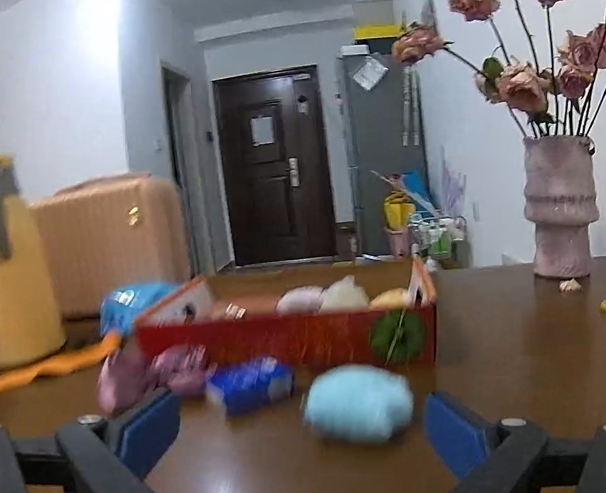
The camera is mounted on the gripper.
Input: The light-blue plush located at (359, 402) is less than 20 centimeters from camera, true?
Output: Nope
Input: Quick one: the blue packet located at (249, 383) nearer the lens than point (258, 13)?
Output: Yep
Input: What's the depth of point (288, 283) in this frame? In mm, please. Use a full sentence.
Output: In this image, the depth of point (288, 283) is roughly 683 millimeters.
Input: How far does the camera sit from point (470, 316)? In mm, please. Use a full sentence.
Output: The range from the camera to point (470, 316) is 580 millimeters.
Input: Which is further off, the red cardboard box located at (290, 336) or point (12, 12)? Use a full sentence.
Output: When the red cardboard box located at (290, 336) and point (12, 12) are compared by camera distance, the farther is point (12, 12).
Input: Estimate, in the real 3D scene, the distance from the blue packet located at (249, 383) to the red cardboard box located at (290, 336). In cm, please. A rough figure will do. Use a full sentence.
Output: The actual distance between the blue packet located at (249, 383) and the red cardboard box located at (290, 336) is close to 7 centimeters.
